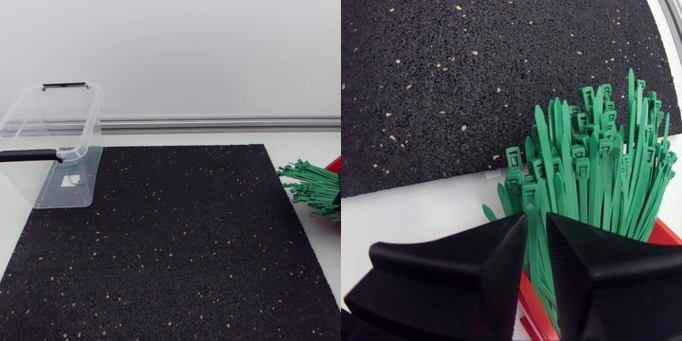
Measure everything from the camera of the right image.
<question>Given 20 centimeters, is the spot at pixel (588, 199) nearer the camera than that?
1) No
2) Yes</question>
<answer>2</answer>
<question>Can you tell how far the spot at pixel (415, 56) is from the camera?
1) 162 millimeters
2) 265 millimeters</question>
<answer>1</answer>
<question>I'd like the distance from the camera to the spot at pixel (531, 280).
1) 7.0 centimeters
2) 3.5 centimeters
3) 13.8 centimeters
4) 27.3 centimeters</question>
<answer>3</answer>
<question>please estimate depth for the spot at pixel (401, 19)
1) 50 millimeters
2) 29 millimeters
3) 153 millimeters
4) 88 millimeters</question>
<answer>3</answer>
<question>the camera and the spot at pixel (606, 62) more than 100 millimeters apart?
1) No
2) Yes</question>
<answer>2</answer>
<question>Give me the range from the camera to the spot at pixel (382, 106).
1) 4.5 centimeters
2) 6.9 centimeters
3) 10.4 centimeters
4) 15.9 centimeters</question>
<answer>4</answer>
